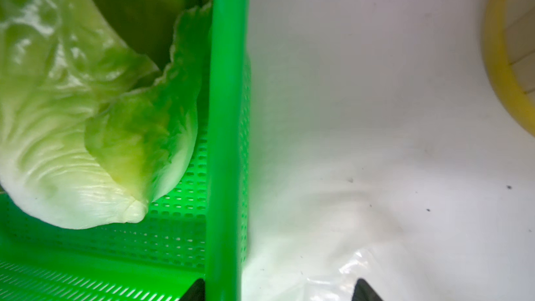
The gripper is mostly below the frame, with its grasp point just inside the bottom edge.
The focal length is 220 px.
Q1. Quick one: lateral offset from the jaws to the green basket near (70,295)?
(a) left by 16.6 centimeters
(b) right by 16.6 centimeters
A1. (a) left by 16.6 centimeters

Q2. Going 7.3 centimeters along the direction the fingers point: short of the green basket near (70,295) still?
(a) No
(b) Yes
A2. (a) No

